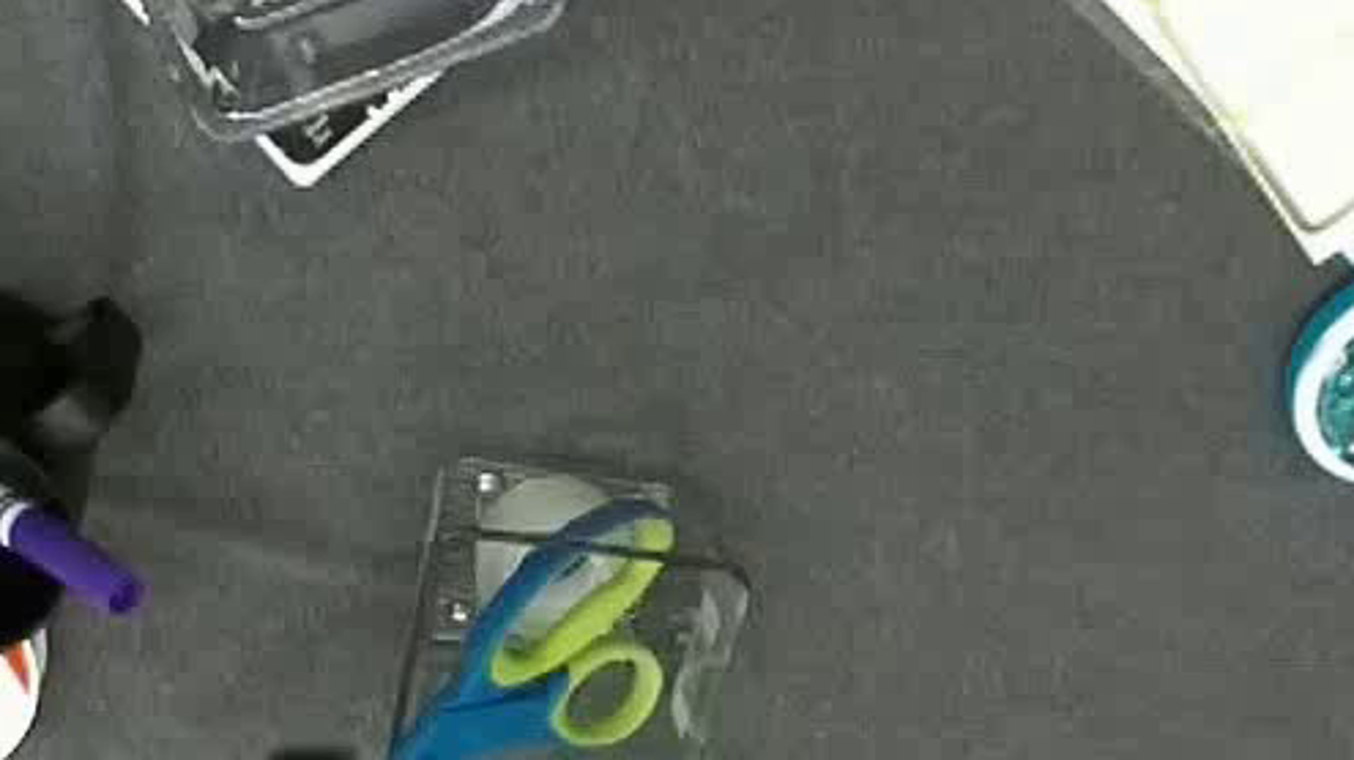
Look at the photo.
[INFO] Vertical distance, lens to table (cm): 60.2
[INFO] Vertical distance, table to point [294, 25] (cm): 4.9
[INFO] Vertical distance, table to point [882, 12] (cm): 0.0
